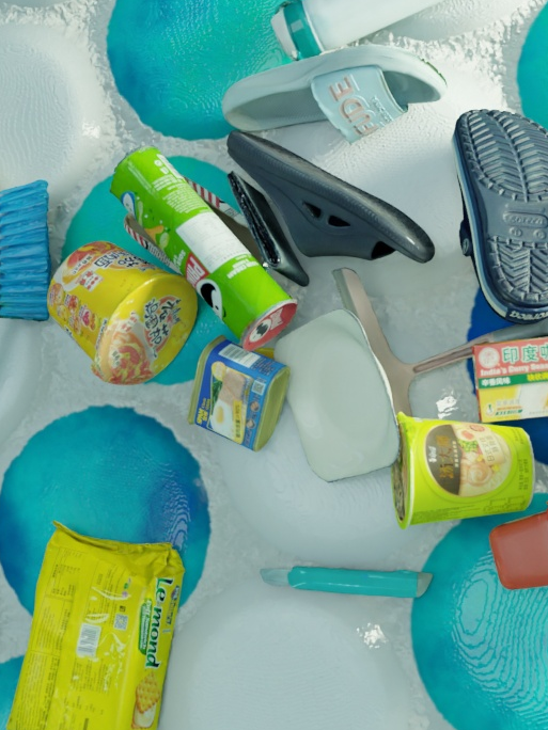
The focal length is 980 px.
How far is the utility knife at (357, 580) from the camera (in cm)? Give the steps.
Opposite edges: (261, 577), (429, 585)
Physical size across the line of sight ≈ 17.3 cm
Size in pixels = √((429 - 261)² + (585 - 577)²) = 168 px
Distance from the camera = focal length · physical size / size in pixels = 980 · 17.3 / 168 = 100.9 cm
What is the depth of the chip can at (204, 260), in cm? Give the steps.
Opposite edges: (119, 163), (277, 335)
Physical size across the line of sight ≈ 24.0 cm
Size in pixels = √((277 - 119)² + (335 - 163)²) = 234 px
Distance from the camera = focal length · physical size / size in pixels = 980 · 24.0 / 234 = 100.5 cm
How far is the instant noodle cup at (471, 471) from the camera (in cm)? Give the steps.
Opposite edges: (391, 470), (533, 469)
Physical size across the line of sight ≈ 13.6 cm
Size in pixels = √((533 - 391)² + (470 - 469)²) = 142 px
Distance from the camera = focal length · physical size / size in pixels = 980 · 13.6 / 142 = 93.9 cm
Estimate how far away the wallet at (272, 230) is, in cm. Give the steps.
Opposite edges: (233, 171), (291, 280)
Physical size across the line of sight ≈ 13.1 cm
Size in pixels = √((291 - 233)² + (280 - 171)²) = 123 px
Distance from the camera = focal length · physical size / size in pixels = 980 · 13.1 / 123 = 104.4 cm
